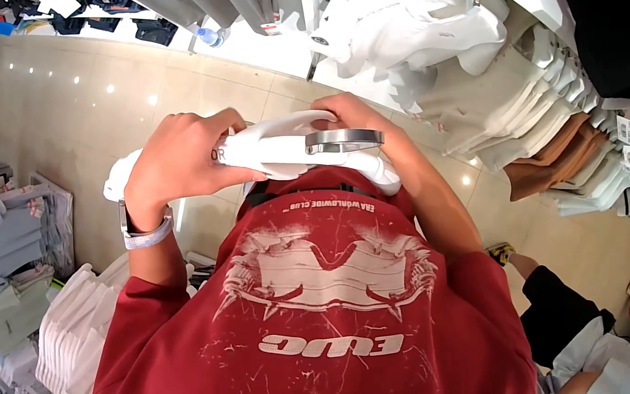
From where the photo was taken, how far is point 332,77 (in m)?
1.200

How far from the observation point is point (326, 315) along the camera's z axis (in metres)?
0.227

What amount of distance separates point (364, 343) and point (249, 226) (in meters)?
0.196

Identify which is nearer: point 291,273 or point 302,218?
point 291,273

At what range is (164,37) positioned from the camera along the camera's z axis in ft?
3.672

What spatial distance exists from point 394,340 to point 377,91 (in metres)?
1.193

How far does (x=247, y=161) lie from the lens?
252 millimetres

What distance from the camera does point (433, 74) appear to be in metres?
1.186

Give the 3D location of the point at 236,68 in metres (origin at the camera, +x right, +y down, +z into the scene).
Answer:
(-0.397, -0.662, 1.305)

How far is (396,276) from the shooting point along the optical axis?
275 millimetres

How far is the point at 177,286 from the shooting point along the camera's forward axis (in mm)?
327

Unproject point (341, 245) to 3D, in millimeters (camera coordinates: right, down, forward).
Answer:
(28, 50, 291)

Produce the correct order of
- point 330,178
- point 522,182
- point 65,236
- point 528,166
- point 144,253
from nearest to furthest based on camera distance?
point 144,253 → point 330,178 → point 528,166 → point 522,182 → point 65,236

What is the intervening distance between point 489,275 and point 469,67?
65.5 cm

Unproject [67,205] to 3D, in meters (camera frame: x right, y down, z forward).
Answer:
(-1.766, 0.103, 1.443)

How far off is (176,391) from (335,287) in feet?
0.543

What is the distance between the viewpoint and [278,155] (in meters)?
0.244

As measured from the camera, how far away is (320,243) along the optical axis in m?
0.298

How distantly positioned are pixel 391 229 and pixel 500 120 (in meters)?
0.416

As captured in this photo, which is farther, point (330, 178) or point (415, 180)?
point (330, 178)

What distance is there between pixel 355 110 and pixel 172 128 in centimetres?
25.5

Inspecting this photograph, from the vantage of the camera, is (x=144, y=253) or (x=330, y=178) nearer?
(x=144, y=253)

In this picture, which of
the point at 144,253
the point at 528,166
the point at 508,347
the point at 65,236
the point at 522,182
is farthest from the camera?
the point at 65,236
